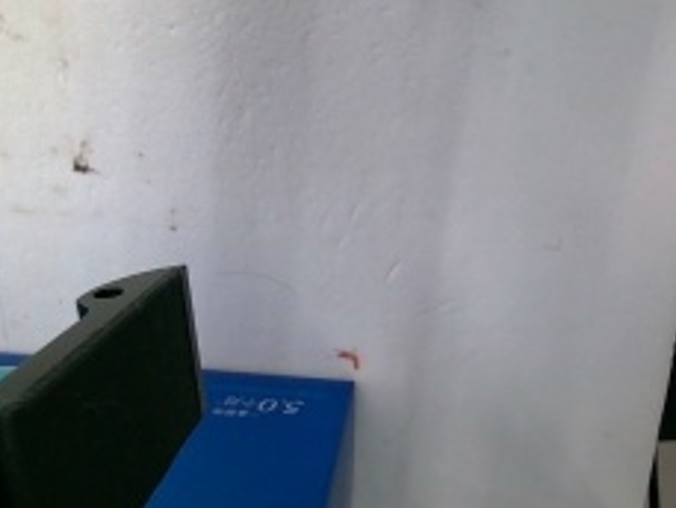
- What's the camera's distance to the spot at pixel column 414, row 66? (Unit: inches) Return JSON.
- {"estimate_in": 10.0}
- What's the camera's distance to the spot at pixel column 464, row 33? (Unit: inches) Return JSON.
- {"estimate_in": 9.7}
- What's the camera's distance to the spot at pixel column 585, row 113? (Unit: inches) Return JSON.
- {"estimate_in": 9.8}
